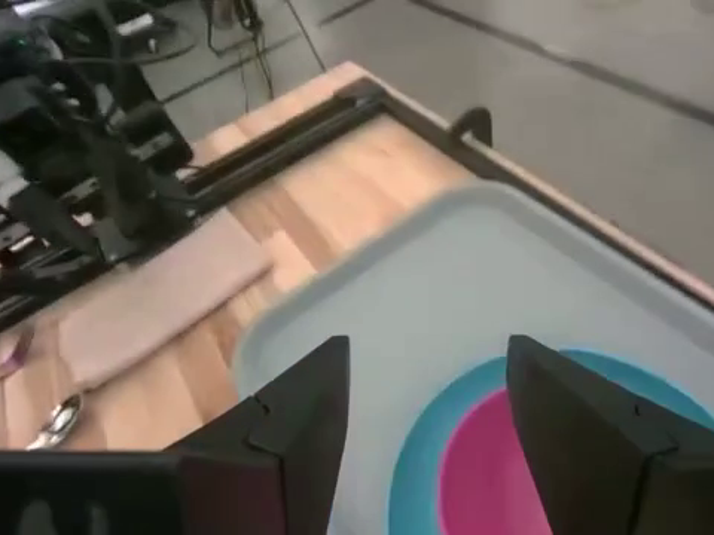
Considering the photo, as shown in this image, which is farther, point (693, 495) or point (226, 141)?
point (226, 141)

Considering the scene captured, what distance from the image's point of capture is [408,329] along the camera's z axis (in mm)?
468

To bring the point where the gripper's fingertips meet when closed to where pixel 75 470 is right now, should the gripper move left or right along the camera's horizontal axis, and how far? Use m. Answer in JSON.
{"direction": "left", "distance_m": 0.037}

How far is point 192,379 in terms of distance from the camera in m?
0.50

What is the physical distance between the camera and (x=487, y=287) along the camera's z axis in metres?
0.47

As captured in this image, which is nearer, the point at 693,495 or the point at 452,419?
the point at 693,495

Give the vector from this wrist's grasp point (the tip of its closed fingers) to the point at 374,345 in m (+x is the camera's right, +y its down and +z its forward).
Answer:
(0.001, 0.056, 0.356)

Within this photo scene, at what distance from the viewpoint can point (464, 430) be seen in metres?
0.31

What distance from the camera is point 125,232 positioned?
61.9cm

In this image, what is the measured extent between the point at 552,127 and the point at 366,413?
1948mm

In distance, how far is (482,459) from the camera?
334 mm

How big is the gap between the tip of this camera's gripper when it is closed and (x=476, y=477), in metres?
0.26

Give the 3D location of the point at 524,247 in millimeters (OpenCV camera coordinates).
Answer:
(175, -21, 494)

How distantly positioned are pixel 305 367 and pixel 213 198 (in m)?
0.62

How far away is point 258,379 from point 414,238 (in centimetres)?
21.8

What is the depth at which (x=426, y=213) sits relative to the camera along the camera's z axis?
529 mm

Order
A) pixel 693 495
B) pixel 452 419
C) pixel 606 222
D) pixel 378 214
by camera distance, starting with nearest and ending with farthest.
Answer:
1. pixel 693 495
2. pixel 452 419
3. pixel 606 222
4. pixel 378 214

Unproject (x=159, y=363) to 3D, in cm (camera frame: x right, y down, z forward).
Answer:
(-21.0, 10.2, 52.2)

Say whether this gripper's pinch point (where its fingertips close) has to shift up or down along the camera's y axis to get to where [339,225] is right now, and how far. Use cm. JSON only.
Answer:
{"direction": "up", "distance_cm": 7.1}

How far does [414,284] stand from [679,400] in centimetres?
25.0

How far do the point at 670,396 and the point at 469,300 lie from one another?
0.19m

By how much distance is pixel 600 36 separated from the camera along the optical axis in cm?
236.9

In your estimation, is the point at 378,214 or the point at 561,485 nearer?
the point at 561,485

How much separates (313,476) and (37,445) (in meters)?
0.54

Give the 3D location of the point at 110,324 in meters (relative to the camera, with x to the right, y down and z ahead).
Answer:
(-0.287, 0.067, 0.575)

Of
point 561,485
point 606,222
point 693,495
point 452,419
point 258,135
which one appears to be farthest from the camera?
point 258,135

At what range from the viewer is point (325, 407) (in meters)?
0.08
